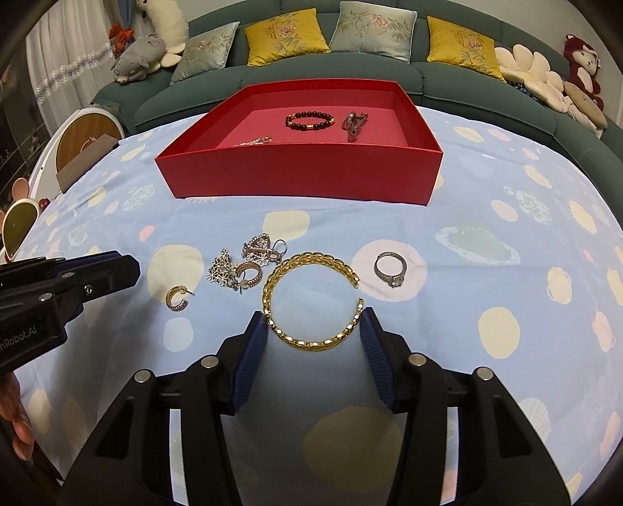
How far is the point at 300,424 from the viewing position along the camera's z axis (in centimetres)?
9.2

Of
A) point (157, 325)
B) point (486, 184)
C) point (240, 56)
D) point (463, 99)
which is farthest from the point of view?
point (240, 56)

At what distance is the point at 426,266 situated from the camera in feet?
0.457

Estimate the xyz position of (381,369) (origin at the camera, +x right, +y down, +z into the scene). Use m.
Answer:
(0.027, 0.046, 0.083)

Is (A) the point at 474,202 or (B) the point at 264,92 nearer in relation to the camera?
(A) the point at 474,202

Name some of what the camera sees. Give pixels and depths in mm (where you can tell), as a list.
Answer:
- watch [353,124]: 256 mm
- gold open bangle [311,299]
- dark bead bracelet [310,119]
- red box [300,175]: 173 mm
- small gold hoop earring [176,297]
- silver stone ring [391,268]

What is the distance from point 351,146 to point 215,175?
113 millimetres

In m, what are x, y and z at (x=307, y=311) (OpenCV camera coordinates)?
(-0.002, 0.032, 0.130)

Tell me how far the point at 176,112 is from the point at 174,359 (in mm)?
1151

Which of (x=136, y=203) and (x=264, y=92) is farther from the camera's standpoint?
(x=264, y=92)

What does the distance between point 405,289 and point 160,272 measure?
172mm

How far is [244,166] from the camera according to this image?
0.567ft

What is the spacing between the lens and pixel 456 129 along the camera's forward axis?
26.8cm

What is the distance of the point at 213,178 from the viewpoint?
0.186 metres

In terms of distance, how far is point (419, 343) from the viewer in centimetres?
11.1

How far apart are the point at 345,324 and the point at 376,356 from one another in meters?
0.033

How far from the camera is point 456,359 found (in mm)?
102

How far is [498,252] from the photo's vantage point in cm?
13.9
